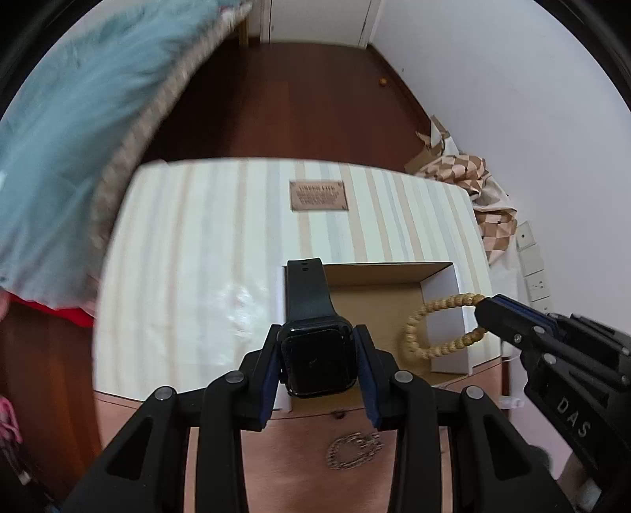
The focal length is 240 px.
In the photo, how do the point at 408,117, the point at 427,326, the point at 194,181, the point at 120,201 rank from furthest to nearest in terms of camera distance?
the point at 408,117, the point at 120,201, the point at 194,181, the point at 427,326

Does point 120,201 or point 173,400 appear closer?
point 173,400

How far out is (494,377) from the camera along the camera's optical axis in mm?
259

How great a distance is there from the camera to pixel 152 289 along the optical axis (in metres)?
0.240

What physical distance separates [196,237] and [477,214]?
2.551 ft

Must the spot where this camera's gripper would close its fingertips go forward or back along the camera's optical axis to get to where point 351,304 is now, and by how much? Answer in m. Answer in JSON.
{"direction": "forward", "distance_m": 0.135}

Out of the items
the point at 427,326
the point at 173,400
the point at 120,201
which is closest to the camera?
the point at 173,400

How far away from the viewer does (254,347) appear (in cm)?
23.9

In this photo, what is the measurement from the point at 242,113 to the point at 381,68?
1.229 metres

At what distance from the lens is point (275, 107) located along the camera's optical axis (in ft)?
3.277

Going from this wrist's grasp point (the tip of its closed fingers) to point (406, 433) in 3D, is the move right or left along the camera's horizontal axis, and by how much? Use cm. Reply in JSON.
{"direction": "right", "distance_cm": 2.5}

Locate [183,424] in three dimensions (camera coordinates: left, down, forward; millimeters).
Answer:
(45, 53, 60)

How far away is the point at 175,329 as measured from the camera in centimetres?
23.1

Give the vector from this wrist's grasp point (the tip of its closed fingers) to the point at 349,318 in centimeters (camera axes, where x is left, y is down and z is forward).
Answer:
(-3.6, 2.1, 13.0)

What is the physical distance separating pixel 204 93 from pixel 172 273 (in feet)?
4.367

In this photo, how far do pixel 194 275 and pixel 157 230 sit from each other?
3.47 inches

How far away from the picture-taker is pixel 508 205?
566mm

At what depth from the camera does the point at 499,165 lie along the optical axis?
2.158 feet

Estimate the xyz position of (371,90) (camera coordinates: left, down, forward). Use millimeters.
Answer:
(-339, -1098, 1181)

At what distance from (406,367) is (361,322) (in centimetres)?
7.6

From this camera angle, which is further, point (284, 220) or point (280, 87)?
point (280, 87)

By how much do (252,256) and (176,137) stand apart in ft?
3.350

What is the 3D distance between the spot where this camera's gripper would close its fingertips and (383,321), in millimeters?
156

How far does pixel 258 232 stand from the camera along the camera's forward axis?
281 millimetres

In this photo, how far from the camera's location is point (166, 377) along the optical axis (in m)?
0.211

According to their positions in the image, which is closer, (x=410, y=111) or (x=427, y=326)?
(x=427, y=326)

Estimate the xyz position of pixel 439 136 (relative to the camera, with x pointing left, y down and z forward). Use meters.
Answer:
(-0.458, -0.492, 0.727)
